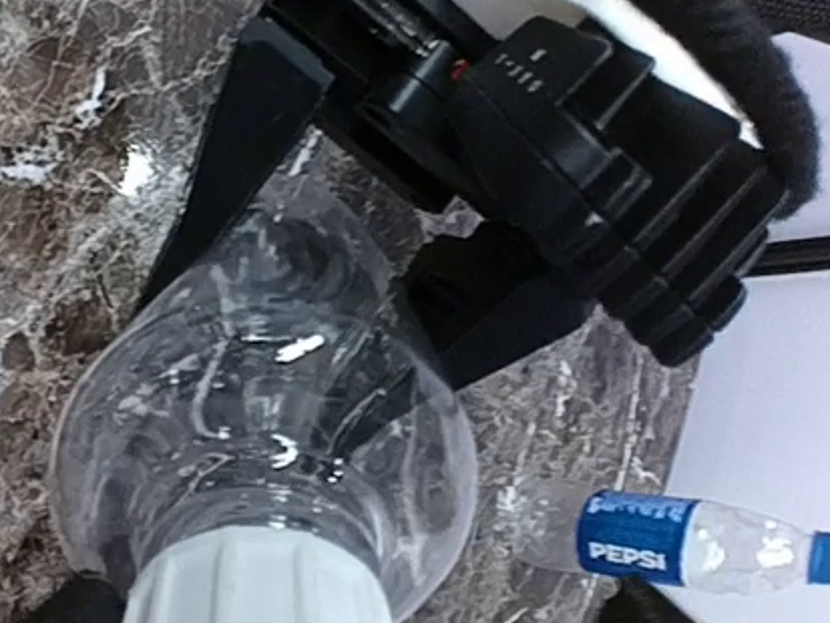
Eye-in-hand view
Without moving the gripper, would the blue-labelled bottle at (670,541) need to be moved left to get in line with it? Reply YES or NO. -> YES
Horizontal direction for moving the blue cap at (826,545) to the blue-labelled bottle? (left/right) -> Left
Is the gripper's fingertip position past the blue-labelled bottle after moving 10 cm forward? Reply YES or NO. -> NO
